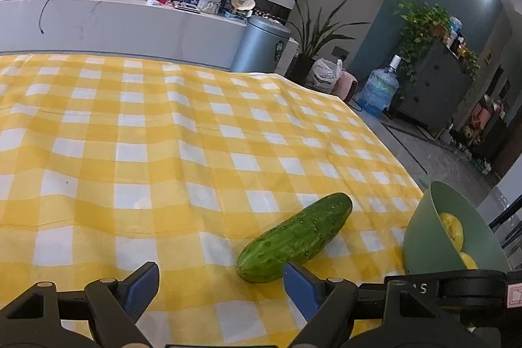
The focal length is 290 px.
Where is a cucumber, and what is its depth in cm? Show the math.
Position in the image: (295, 238)
Edges: (284, 220), (309, 260)
Apparent size = √((309 − 284)² + (260 − 220)²) = 47 px
Actual size ≈ 3.6 cm
Depth = focal length × actual size / apparent size = 290 × 3.6 / 47 = 22.2 cm
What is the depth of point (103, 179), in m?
0.23
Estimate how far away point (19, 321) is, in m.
0.06
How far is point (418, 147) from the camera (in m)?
2.10
